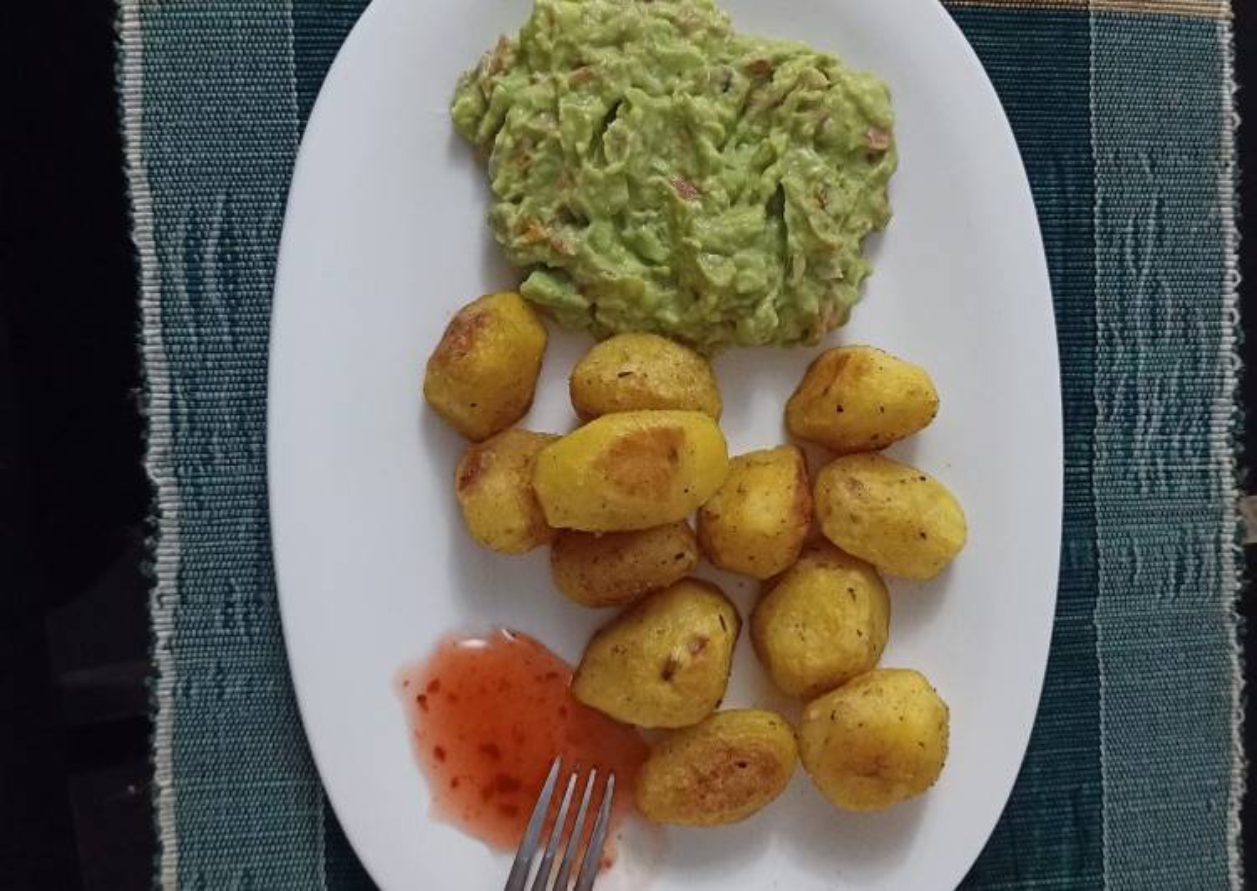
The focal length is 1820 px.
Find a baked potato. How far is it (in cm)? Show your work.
Location: (631, 471)
Edges: (536, 491), (727, 449)
Size in the image = √((727 - 536)² + (491 - 449)²) = 196 px
Physical size ≈ 5.4 cm
Depth = focal length · physical size / size in the image = 1820 · 5.4 / 196 = 50.1 cm
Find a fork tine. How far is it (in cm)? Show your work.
Location: (574, 836)
Edges: (558, 890), (595, 771)
Size in the image = √((595 - 558)² + (890 - 771)²) = 125 px
Physical size ≈ 3.7 cm
Depth = focal length · physical size / size in the image = 1820 · 3.7 / 125 = 53.9 cm
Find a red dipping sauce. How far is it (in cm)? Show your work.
Location: (507, 734)
Edges: (397, 687), (631, 787)
Size in the image = √((631 - 397)² + (787 - 687)²) = 254 px
Physical size ≈ 7.6 cm
Depth = focal length · physical size / size in the image = 1820 · 7.6 / 254 = 54.5 cm
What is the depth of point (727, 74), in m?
0.53
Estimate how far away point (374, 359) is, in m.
0.54
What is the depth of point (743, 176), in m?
0.52
